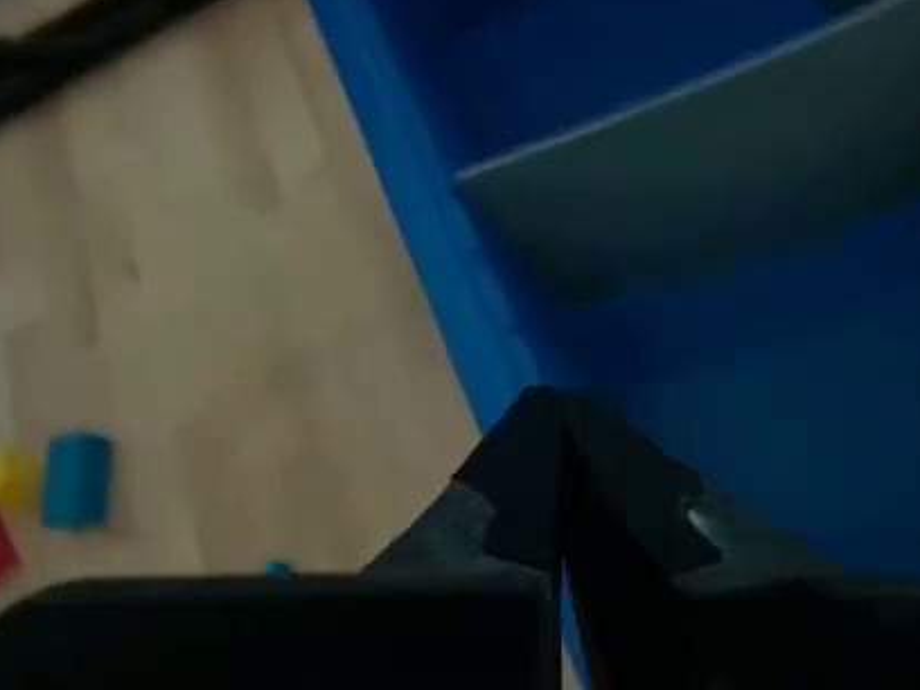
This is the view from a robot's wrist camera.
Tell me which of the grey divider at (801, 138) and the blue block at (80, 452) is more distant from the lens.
blue block
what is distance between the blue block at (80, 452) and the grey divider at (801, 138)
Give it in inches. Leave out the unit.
19
